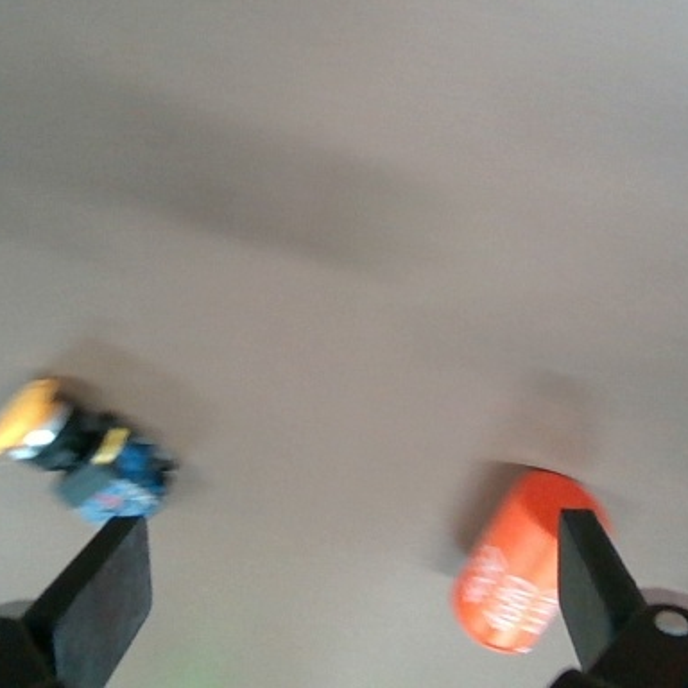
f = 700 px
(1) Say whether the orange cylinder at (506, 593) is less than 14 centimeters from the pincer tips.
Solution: No.
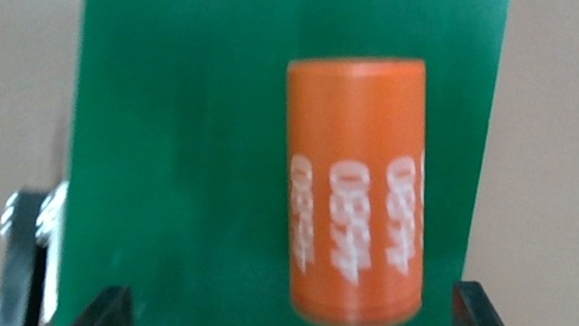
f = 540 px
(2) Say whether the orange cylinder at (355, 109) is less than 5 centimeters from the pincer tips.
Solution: No.
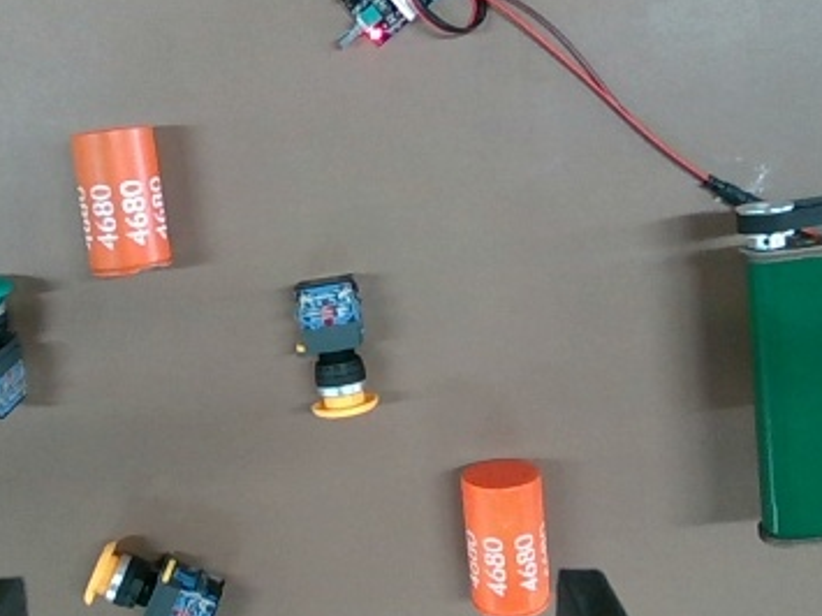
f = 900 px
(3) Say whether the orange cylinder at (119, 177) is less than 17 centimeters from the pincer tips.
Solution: No.
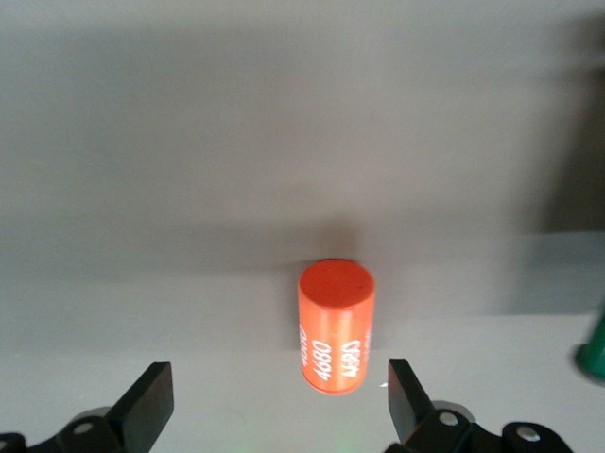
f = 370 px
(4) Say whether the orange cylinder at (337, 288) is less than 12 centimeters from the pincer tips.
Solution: Yes.
